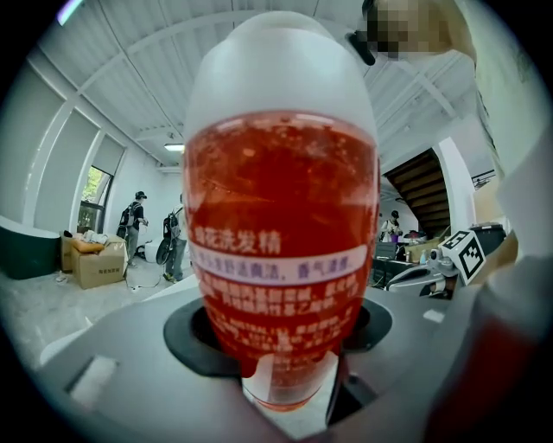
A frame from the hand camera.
In the real scene, point <168, 210> and point <185, 256> are separated by 1.49 m, point to point.
Ranking point <397, 265> and point <394, 247> by depth, the farther comes out as point <394, 247>.
In this image, the depth of point <170, 191> is roughly 3.07 m.
Measured in 3D, the distance from point <382, 165> to point <186, 256> is 4.65 m.
Of the two, point <382, 165> and point <168, 210>, the farther is point <168, 210>.
Taking depth into account, point <170, 191> and point <397, 265> are 5.22 m apart.
